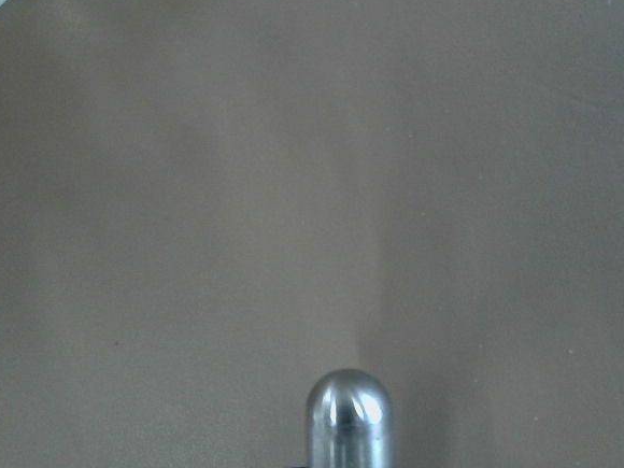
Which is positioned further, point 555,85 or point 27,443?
point 27,443

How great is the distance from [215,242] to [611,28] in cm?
15.3

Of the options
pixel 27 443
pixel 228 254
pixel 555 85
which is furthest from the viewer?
pixel 27 443

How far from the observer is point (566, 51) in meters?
0.163

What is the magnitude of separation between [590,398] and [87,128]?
0.681 ft

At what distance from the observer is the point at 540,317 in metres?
0.173

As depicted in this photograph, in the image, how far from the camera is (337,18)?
0.568 feet

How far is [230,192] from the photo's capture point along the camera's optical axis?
18.5 cm

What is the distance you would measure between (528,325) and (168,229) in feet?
0.444

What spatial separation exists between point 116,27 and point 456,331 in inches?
6.57

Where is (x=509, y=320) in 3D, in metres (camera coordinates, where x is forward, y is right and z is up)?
(0.175, 0.069, -0.030)

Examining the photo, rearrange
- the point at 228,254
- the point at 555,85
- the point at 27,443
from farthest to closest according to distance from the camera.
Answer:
the point at 27,443 → the point at 228,254 → the point at 555,85

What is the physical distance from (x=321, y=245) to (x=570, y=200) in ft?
0.284

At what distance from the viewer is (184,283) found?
192 mm

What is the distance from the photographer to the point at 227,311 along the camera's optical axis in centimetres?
19.0

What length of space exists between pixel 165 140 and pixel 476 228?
0.117 metres

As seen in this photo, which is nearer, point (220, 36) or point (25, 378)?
point (220, 36)

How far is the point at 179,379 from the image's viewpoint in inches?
7.71

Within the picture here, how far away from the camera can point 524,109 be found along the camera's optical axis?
167 millimetres

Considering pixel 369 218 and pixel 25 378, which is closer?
pixel 369 218

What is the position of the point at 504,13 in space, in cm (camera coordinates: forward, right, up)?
(16.5, 6.4, 7.3)

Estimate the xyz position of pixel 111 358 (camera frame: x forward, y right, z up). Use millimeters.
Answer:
(199, -80, -50)

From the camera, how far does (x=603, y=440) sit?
0.175 meters
